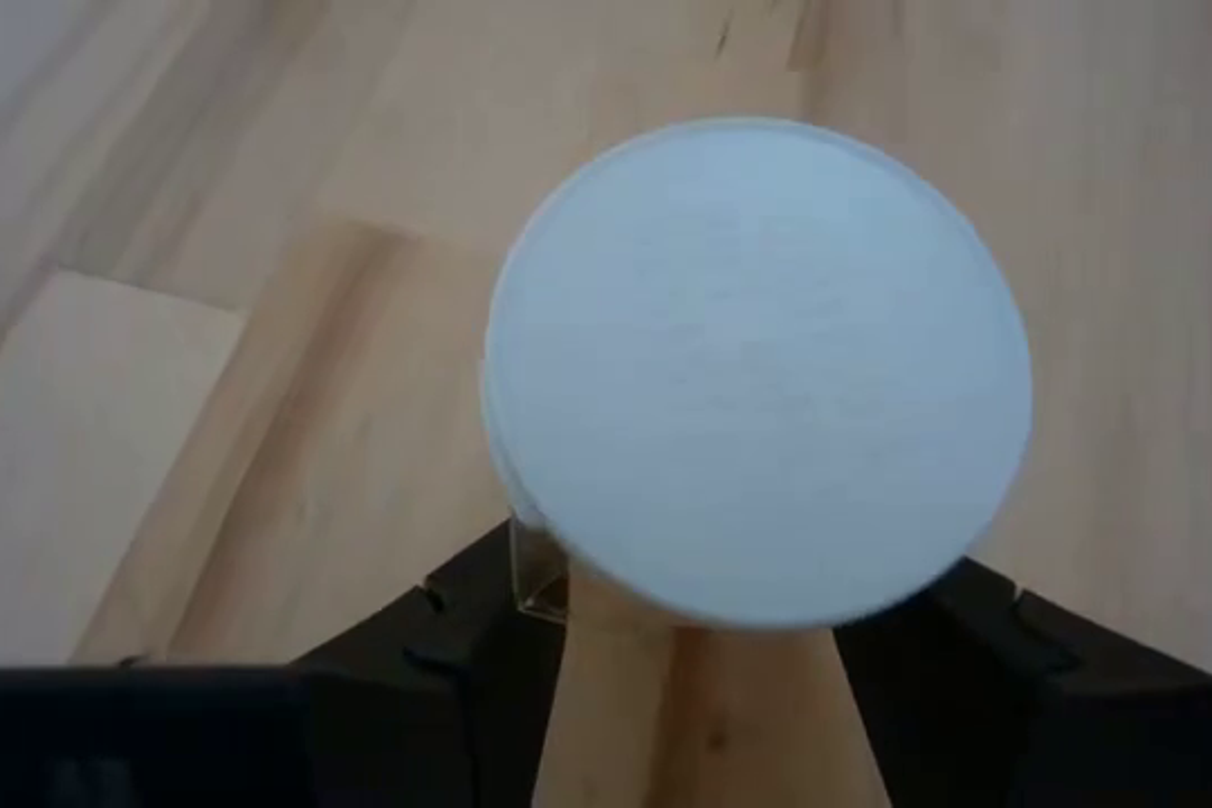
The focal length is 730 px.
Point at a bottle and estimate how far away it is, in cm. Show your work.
Position in the image: (757, 369)
Endpoints: (483, 372), (1031, 372)
Size in the image = 1031 − 483 = 548 px
Real size ≈ 4.7 cm
Distance from the camera = focal length × real size / size in the image = 730 × 4.7 / 548 = 6.3 cm
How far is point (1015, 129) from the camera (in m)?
0.171
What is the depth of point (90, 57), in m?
0.167
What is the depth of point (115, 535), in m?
0.125
